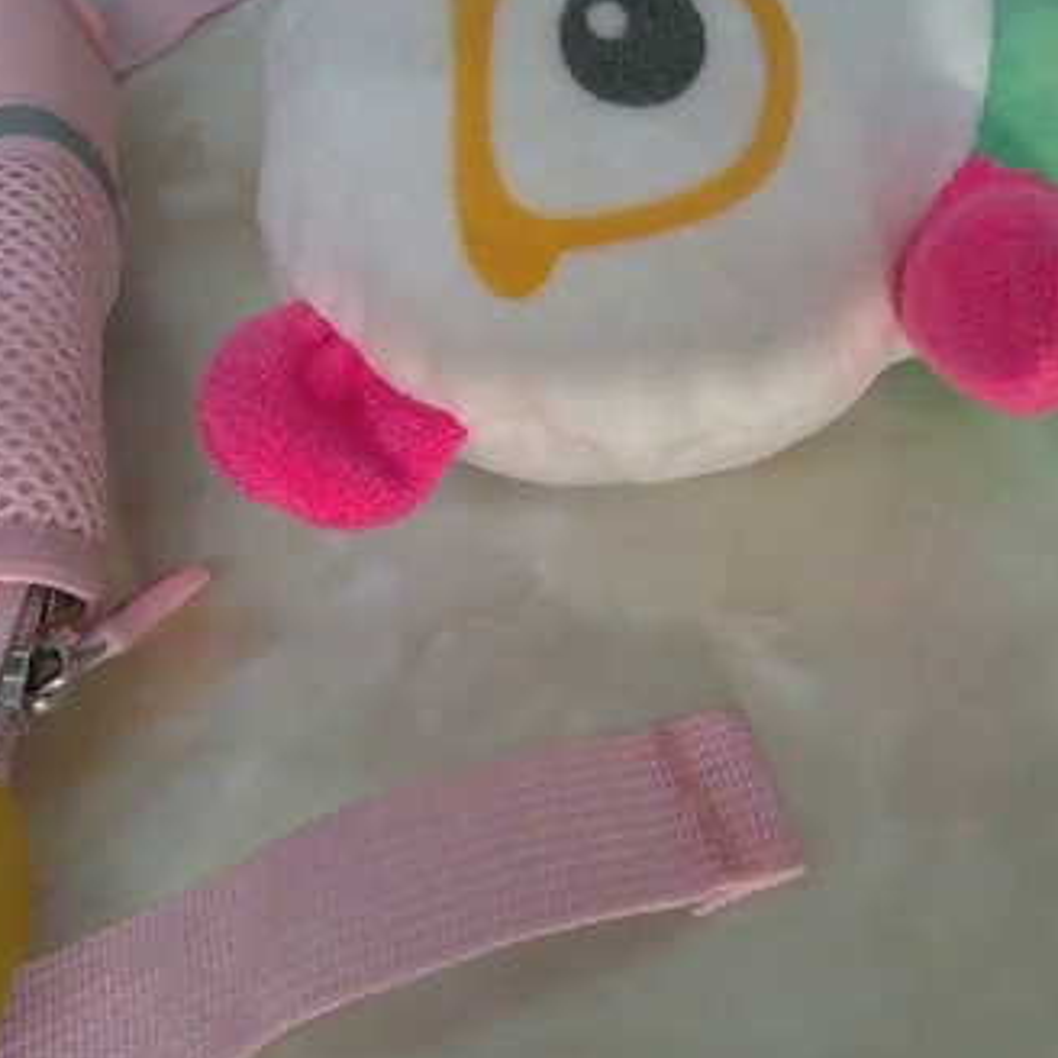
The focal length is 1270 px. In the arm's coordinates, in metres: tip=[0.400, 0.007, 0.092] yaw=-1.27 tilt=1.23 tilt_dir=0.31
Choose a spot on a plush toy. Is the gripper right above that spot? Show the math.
Plush toy: at (843, 188)
Where the gripper would land: below the image
Gap right in the image ≈ 0.026 m
Gap up in the image ≈ 0.096 m
Image right, in the arm's axes = (cos(yaw), sin(yaw)) = (cos(-1.27), sin(-1.27)) = (0.296, -0.955)
Image up, in the arm's axes = (-sin(yaw), cos(yaw)) = (0.955, 0.296)
Move = gap right × image right + gap up × image up = 0.026 × (0.296, -0.955) + 0.096 × (0.955, 0.296) = (0.099, 0.004) m
New position = tip + move = (0.400, 0.007) + (0.099, 0.004) = (0.499, 0.011) m
Length of the move = √(0.099² + 0.004²) = 0.099 m
Lined up (within 0.02 m)? 0.099 ≥ 0.02, so no
